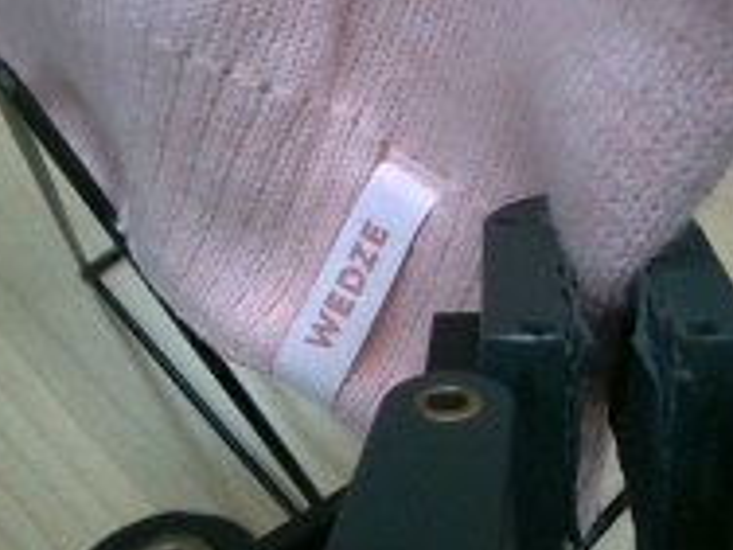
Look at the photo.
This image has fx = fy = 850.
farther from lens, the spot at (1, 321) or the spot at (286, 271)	the spot at (1, 321)
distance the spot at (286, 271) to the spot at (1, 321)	0.21 metres
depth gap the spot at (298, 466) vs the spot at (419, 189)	0.15 metres
